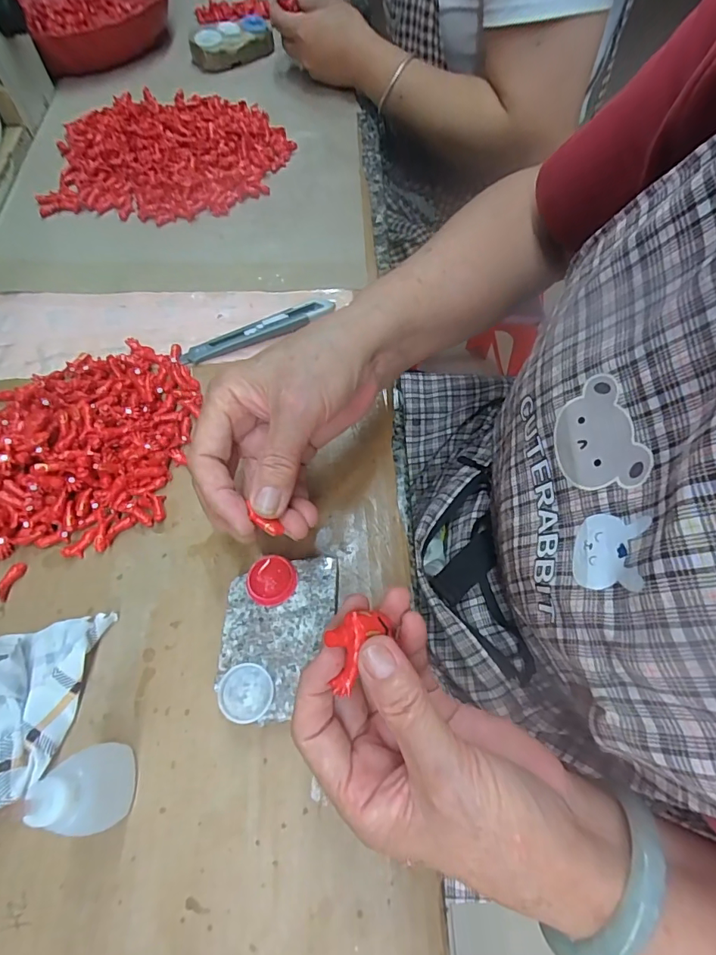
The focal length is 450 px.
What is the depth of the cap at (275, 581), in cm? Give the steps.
Endpoints: (271, 555), (271, 607)
Real span: about 2.9 cm
Span in the image = 607 - 555 = 52 px
Depth = focal length * real span / span in the image = 450 * 2.9 / 52 = 25.1 cm
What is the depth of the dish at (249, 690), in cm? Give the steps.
Endpoints: (245, 662), (245, 725)
Real span: about 3.2 cm
Span in the image = 725 - 662 = 63 px
Depth = focal length * real span / span in the image = 450 * 3.2 / 63 = 22.9 cm
